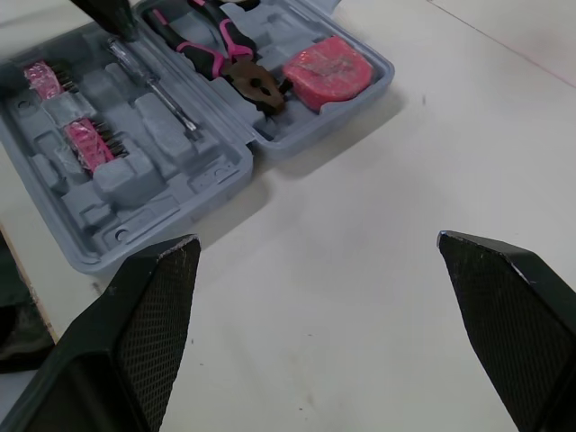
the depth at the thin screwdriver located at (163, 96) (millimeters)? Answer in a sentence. The camera sees the thin screwdriver located at (163, 96) at a depth of 246 millimeters.
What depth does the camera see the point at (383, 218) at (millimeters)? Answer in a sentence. Relative to the camera, the point at (383, 218) sits at a depth of 218 millimeters.
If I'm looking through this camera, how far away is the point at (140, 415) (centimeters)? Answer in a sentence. The distance from the camera to the point at (140, 415) is 6.2 centimeters.
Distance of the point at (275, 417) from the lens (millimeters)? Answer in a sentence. The distance from the camera to the point at (275, 417) is 171 millimeters.
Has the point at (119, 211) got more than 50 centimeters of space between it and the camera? no
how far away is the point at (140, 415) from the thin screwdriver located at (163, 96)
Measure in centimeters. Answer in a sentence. The vector from the thin screwdriver located at (163, 96) to the point at (140, 415) has a length of 22.8 centimeters.
